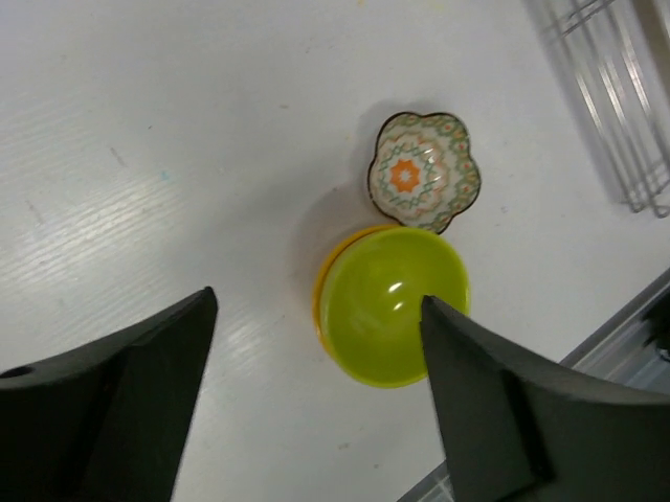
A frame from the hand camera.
Between the green bowl at pixel (393,305) and point (75,134), the distance is 26 cm.
The floral dish at pixel (424,170) lies at a distance from point (131,225) of about 24 cm.
Ranking the floral dish at pixel (424,170) and point (75,134) by depth, the farther comes out as the floral dish at pixel (424,170).
Measured from the camera, point (131,225) is 29 cm away.
